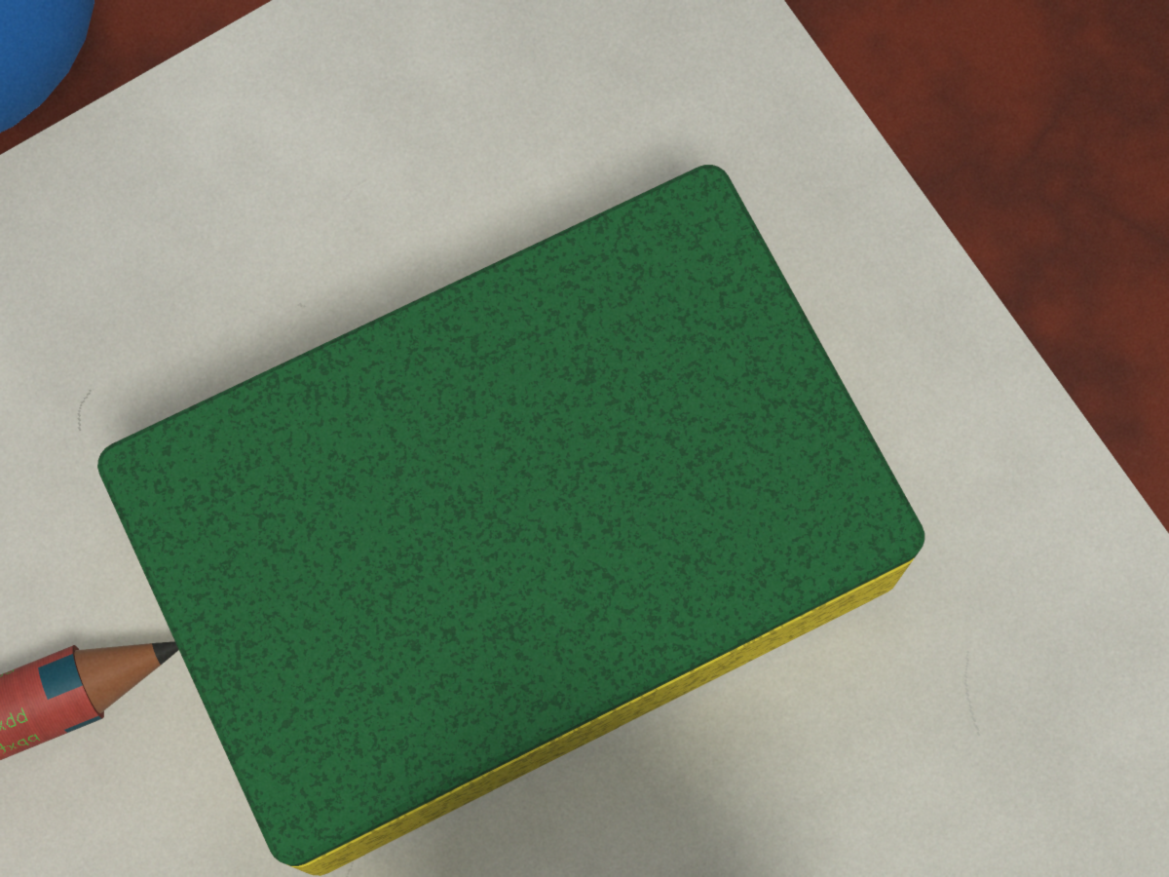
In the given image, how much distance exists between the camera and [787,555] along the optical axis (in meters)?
0.330

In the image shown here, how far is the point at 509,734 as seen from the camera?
0.323 m

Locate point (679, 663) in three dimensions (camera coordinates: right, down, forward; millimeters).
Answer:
(15, 35, 325)

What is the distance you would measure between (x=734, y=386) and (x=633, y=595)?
3.8 centimetres

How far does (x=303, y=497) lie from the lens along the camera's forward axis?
0.333m

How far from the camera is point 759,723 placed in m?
0.357

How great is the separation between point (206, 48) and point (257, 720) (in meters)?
0.134

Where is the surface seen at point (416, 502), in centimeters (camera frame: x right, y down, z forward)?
(-2.6, 1.0, 33.2)

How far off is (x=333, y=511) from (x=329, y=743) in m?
0.037

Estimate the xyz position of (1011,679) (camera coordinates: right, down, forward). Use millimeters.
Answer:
(73, 41, 358)

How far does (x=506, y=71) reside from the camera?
387 mm

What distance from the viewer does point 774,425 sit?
1.099ft

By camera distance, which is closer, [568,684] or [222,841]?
[568,684]

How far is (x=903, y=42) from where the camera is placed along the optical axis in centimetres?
38.9

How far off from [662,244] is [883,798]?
0.327ft

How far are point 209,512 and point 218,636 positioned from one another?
0.020 meters

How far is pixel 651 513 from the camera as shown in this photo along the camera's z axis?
0.332m

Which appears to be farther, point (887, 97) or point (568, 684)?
point (887, 97)

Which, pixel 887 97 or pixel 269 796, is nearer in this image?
pixel 269 796

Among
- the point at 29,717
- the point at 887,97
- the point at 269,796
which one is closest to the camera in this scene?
the point at 269,796

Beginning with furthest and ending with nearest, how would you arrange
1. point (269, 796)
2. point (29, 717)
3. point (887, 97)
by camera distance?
point (887, 97), point (29, 717), point (269, 796)

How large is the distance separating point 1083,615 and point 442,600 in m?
0.112

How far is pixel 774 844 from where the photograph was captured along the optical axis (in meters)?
0.351
